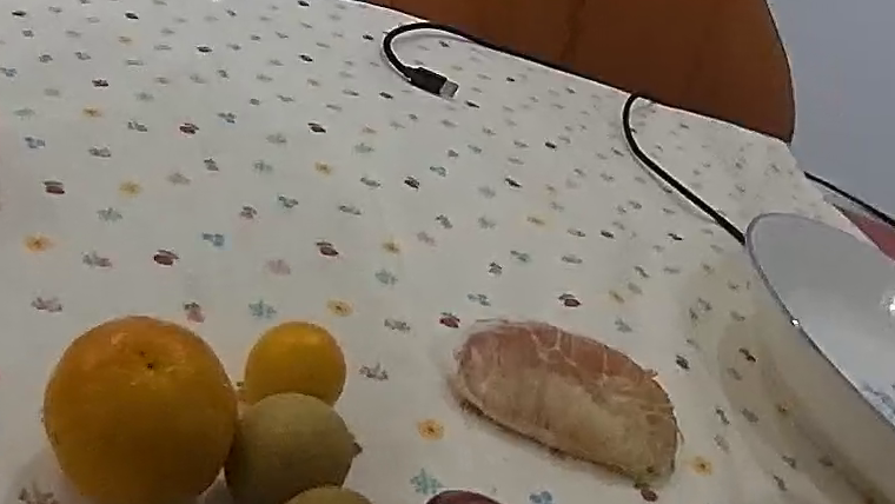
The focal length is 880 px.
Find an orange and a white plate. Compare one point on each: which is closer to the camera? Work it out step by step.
Orange: pixel (139, 400), depth ≈ 15.9 cm
White plate: pixel (884, 369), depth ≈ 35.4 cm
Depths: 15.9 < 35.4
Closer: orange
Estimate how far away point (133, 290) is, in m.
0.23
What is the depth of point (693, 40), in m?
0.72
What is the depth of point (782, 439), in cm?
28.3
